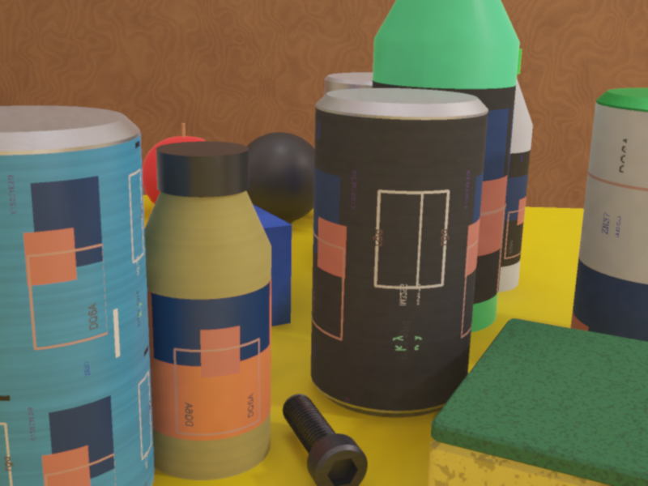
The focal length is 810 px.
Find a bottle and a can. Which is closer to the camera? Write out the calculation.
Bottle: at (208, 314), depth ≈ 25.8 cm
Can: at (394, 246), depth ≈ 29.6 cm
Depths: 25.8 < 29.6
Closer: bottle
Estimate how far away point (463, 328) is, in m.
0.319
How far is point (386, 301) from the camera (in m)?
0.302
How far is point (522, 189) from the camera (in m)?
0.456
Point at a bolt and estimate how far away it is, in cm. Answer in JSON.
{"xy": [325, 445], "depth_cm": 26.4}
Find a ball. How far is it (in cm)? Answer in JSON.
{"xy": [282, 175], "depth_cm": 56.5}
